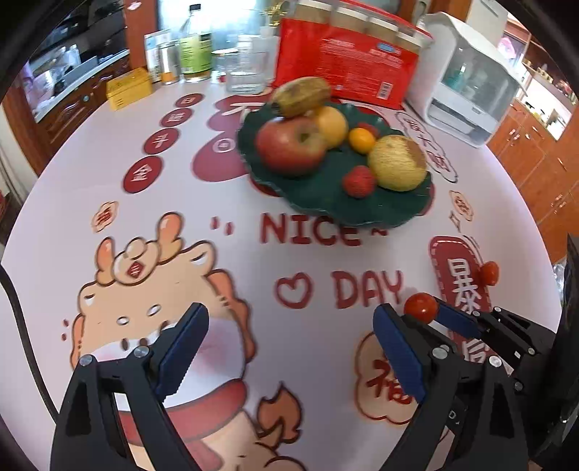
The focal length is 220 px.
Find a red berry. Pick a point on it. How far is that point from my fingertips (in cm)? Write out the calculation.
Where the fingertips would meet: at (287, 303), depth ≈ 13.1 cm
Red berry: at (358, 183), depth ≈ 19.7 cm
Forward = object depth - fingertip depth = 19.7 - 13.1 = 6.6 cm
Right of the fingertips ≈ 6.7 cm
Down from the fingertips ≈ -9.3 cm
Straight-line distance = sqrt(forward^2 + right^2 + down^2) = sqrt(6.6^2 + 6.7^2 + (-9.3)^2) = 13.2 cm
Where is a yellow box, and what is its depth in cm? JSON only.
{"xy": [127, 89], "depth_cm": 28.4}
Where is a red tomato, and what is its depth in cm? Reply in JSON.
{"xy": [421, 306], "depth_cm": 14.1}
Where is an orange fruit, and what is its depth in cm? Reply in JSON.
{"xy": [360, 139], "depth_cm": 23.9}
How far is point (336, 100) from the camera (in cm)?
35.9
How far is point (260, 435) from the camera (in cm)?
11.3
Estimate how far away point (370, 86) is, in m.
0.33
